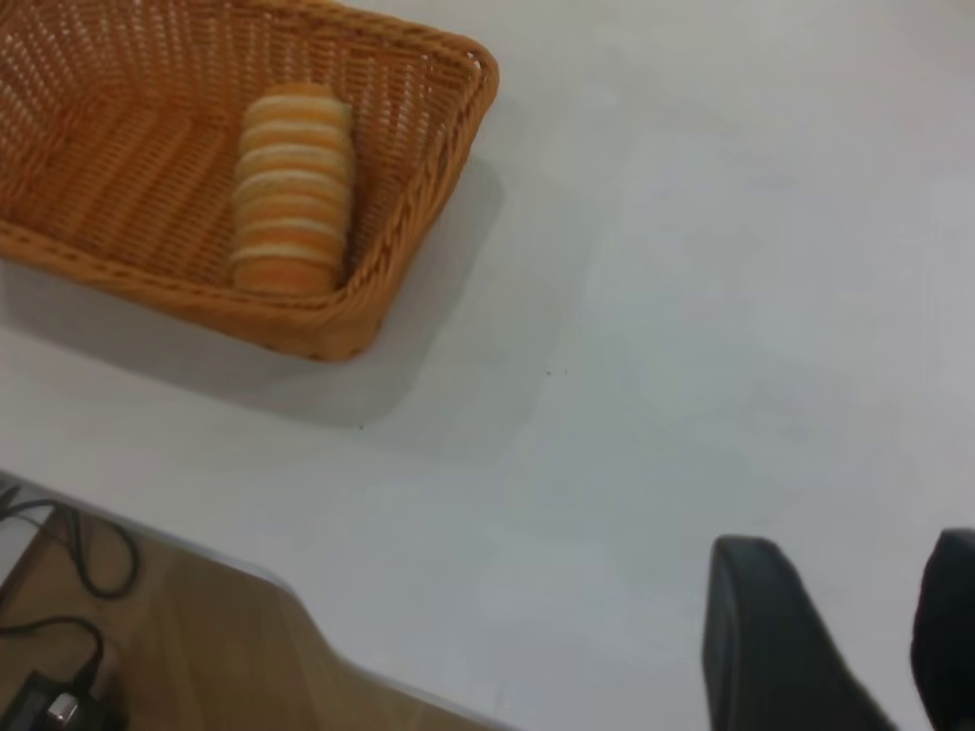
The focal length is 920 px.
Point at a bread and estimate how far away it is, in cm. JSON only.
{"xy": [296, 166], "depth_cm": 48.4}
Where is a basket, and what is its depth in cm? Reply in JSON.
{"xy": [127, 95], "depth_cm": 57.1}
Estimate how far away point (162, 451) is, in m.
0.464
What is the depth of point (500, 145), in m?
0.574
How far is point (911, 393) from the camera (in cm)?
48.4
